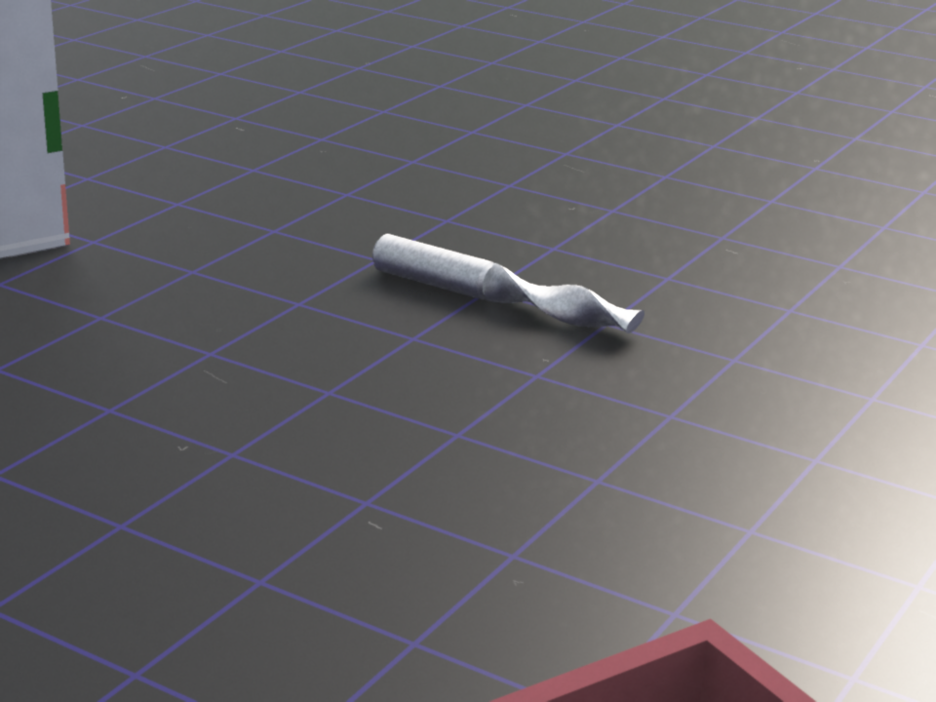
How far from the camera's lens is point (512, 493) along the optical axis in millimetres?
433

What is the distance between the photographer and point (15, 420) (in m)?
0.460

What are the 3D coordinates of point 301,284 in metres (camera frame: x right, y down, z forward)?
(-0.052, -0.021, 0.544)

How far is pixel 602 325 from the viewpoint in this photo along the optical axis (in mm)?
519

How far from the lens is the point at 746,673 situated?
0.316 metres

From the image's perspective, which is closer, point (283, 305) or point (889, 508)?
point (889, 508)

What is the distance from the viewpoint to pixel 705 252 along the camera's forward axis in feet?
1.893

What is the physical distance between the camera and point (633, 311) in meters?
0.513

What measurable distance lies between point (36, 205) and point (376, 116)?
178 mm

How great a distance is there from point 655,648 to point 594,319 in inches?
8.09

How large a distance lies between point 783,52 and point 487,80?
0.146 m

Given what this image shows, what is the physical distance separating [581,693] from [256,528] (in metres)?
0.127

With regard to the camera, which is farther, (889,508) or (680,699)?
(889,508)

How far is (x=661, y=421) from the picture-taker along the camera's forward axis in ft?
1.540

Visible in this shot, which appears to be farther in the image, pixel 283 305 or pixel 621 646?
pixel 283 305

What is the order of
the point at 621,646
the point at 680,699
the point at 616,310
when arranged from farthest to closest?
the point at 616,310, the point at 621,646, the point at 680,699

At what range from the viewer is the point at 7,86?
533 mm

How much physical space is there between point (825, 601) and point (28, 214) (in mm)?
290

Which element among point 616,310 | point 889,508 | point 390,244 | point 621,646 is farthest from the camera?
point 390,244

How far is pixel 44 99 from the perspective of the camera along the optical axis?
541mm

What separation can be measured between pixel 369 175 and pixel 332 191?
2.1 centimetres

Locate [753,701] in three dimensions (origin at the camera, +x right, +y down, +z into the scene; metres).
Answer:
(0.052, 0.064, 0.317)

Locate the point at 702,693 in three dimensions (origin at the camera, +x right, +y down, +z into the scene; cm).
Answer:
(4.5, 6.5, 33.0)
